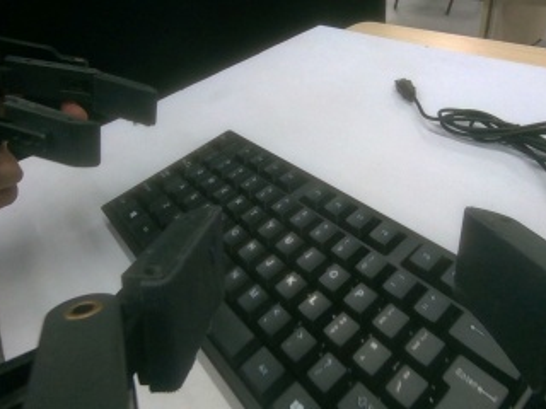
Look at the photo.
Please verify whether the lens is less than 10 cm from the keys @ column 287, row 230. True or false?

False

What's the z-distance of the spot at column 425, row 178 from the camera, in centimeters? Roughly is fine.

27 cm

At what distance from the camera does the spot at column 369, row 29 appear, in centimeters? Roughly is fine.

60 cm

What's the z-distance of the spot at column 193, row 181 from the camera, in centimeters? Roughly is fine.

30 cm

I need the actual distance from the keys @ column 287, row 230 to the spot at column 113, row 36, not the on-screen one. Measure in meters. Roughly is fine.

0.42 m

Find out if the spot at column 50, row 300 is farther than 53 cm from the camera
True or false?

False

